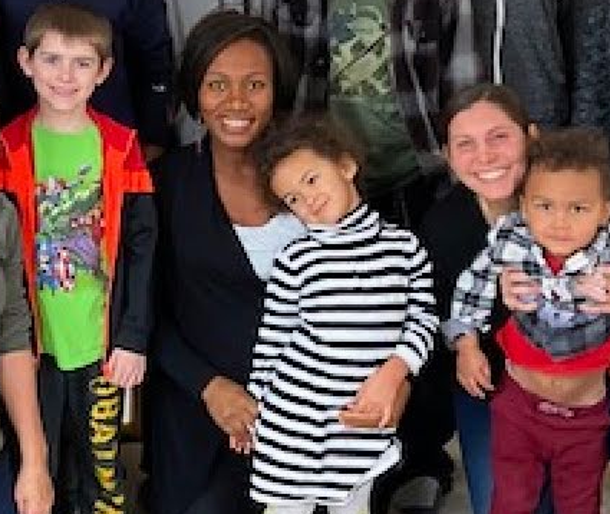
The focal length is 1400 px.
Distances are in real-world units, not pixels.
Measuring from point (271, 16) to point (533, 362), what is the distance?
832 mm

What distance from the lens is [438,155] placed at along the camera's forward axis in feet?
8.90

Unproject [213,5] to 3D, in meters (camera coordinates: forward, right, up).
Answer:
(2.80, -0.18, 0.51)

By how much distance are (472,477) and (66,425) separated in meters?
0.76

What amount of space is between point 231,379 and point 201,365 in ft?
0.20

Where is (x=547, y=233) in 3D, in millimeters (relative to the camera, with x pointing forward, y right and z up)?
(2398, 405, 41)

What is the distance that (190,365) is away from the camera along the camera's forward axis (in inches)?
103

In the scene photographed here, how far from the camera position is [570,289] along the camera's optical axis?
2413mm

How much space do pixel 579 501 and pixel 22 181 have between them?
112cm

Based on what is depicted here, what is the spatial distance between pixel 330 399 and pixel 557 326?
406mm

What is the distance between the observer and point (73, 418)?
2.56 m

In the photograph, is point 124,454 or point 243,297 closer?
point 243,297

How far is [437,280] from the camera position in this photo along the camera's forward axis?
264 centimetres

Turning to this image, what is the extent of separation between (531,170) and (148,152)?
0.82 m

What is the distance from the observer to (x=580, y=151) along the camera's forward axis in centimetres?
239

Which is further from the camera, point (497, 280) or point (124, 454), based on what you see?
point (124, 454)

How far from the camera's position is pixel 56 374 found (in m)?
2.51

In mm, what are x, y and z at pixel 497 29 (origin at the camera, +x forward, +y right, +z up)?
(2866, 388, 461)

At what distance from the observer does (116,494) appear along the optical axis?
2.59 meters

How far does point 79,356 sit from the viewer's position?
2497mm

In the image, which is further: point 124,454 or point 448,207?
point 124,454
